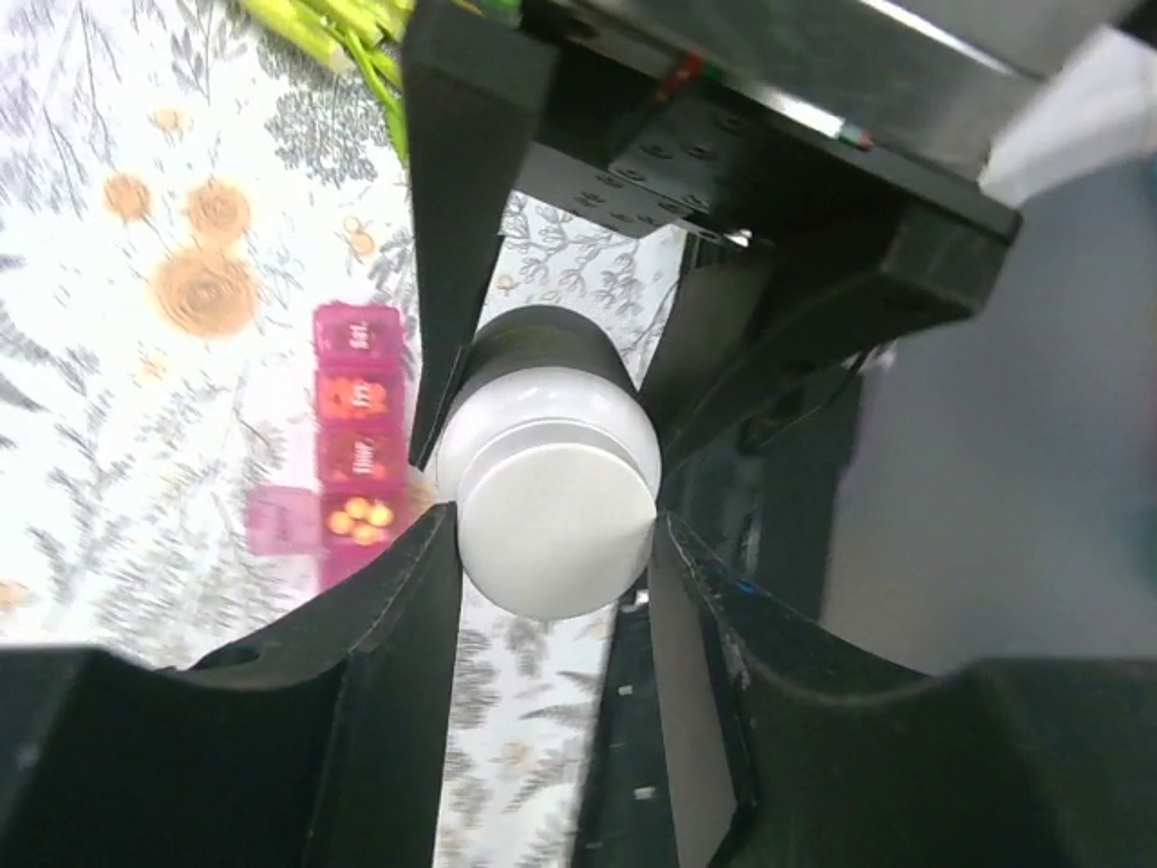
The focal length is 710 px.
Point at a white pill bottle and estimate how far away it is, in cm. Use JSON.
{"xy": [548, 462], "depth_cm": 13.1}
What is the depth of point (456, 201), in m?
0.126
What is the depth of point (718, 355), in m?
0.159
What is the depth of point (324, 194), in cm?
35.7
